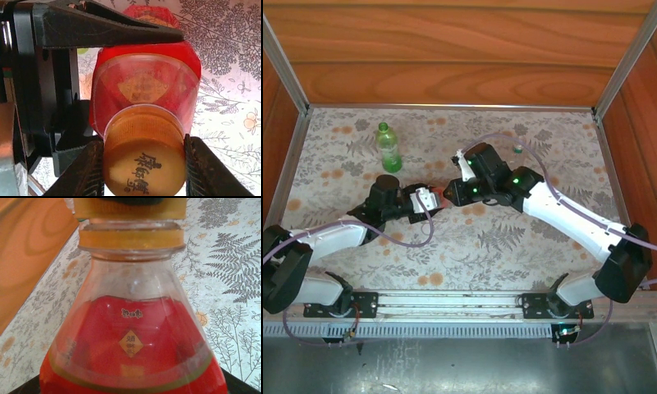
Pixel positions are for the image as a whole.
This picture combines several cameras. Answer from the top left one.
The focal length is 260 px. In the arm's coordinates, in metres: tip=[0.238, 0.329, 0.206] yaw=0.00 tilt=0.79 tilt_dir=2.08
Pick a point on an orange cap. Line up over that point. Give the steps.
Orange cap: pixel (143, 170)
Where the gripper would land: (143, 152)
Error right in the picture: about 0.003 m
Error up in the picture: about -0.005 m
Picture right, in the arm's axes = (cos(yaw), sin(yaw)) = (cos(0.00), sin(0.00)) = (1.000, 0.000)
Picture up, in the arm's axes = (-sin(yaw), cos(yaw)) = (0.000, 1.000)
Move = error right * picture right + error up * picture up = 0.003 * (1.000, 0.000) + (-0.005) * (0.000, 1.000) = (0.003, -0.005) m
Goal = tip + move = (0.238, 0.329) + (0.003, -0.005) = (0.241, 0.324) m
Length of the move = sqrt(0.003^2 + (-0.005)^2) = 0.006 m
Lined up before moving (within 0.02 m)? 0.006 < 0.02, so yes
